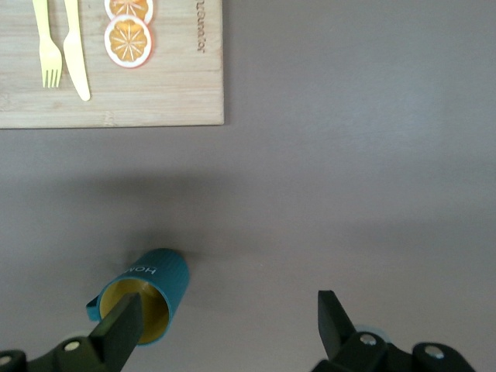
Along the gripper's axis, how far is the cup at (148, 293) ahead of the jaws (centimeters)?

21.4 centimeters.

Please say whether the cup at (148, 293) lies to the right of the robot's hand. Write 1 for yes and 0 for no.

0

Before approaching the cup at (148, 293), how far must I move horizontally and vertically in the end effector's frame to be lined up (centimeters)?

Left: 11.9 centimeters; down: 10.3 centimeters.

